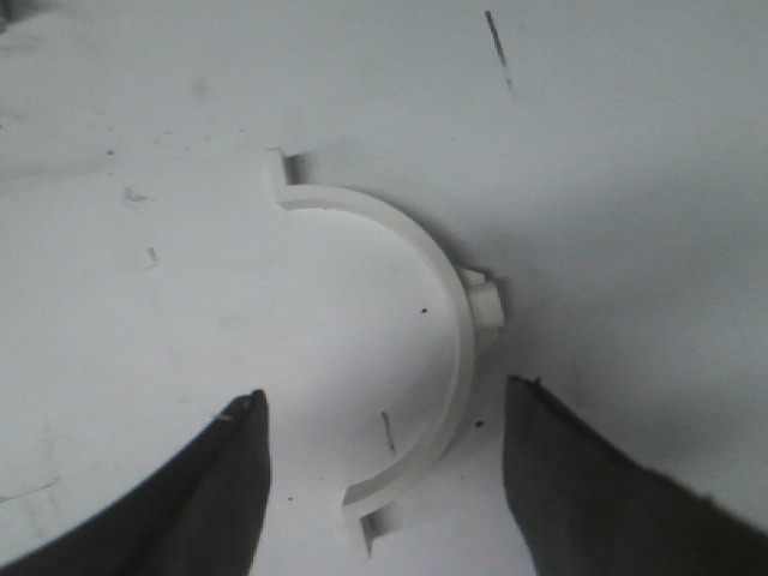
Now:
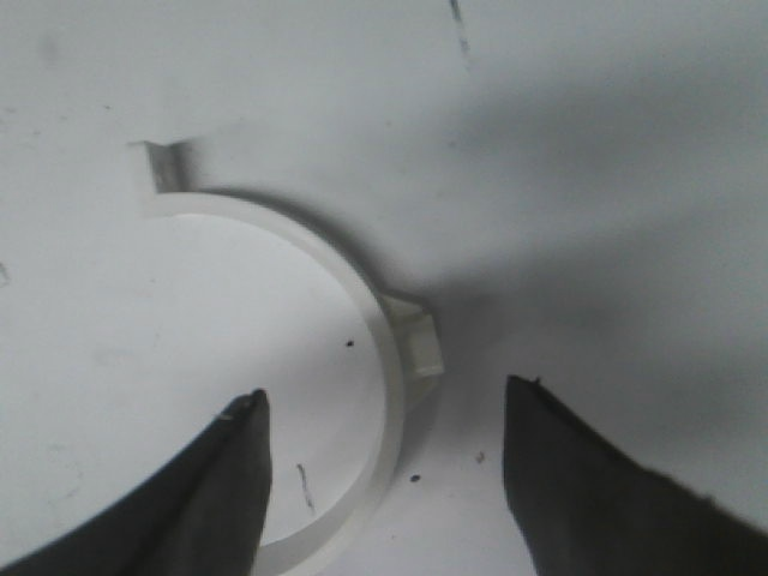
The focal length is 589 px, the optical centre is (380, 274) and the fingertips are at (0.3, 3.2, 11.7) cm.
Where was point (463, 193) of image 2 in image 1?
[513, 191]
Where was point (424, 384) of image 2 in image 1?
[488, 334]
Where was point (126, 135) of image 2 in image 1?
[257, 149]
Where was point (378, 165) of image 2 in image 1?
[448, 170]
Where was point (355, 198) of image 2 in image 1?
[432, 195]
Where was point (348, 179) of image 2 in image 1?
[426, 181]
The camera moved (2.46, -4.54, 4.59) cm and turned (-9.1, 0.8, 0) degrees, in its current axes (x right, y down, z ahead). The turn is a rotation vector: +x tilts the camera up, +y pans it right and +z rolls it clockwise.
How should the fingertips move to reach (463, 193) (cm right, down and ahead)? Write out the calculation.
Same point in image 1: (513, 191)
Lens distortion: small
Without the rotation = (513, 191) rotated by (9.1, -0.8, 0) degrees = (509, 93)
Parallax in y = 93 - 193 = -100 px
Pixels from centre = 93 - 274 = -181 px
Depth = (focal length × move down - pixels from centre × move ahead) / parallax = (589 × (-4.54) - (-181) × 4.59) / (-100) = (-2674.06 - (-830.79)) / (-100) = -1843.27 / (-100) = 18.4 cm
Right of the camera = (x - centre x) × depth / focal length = (463 - 380) × 18.4 / 589 = 2.6 cm
Down from the camera = (y - centre y) × depth / focal length = (193 - 274) × 18.4 / 589 = -2.5 cm
Offset = (right, down, depth) - fingertips = (2.6, -2.5, 18.4) - (0.3, 3.2, 11.7) = (2.3, -5.7, 6.7) cm
Between the fingers? no
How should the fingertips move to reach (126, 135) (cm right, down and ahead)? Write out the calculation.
Same point in image 1: (257, 149)
Lens distortion: small
Without the rotation = (257, 149) rotated by (9.1, -0.8, 0) degrees = (242, 46)
Parallax in x = 242 - 126 = 116 px
Pixels from centre = 242 - 380 = -138 px
Depth = (focal length × move right - pixels from centre × move ahead) / parallax = (589 × 2.46 - (-138) × 4.59) / 116 = (1448.94 - (-633.42)) / 116 = 2082.36 / 116 = 18.0 cm
Right of the camera = (x - centre x) × depth / focal length = (126 - 380) × 18.0 / 589 = -7.8 cm
Down from the camera = (y - centre y) × depth / focal length = (135 - 274) × 18.0 / 589 = -4.2 cm
Offset = (right, down, depth) - fingertips = (-7.8, -4.2, 18.0) - (0.3, 3.2, 11.7) = (-8.1, -7.4, 6.3) cm
Between the fingers? no
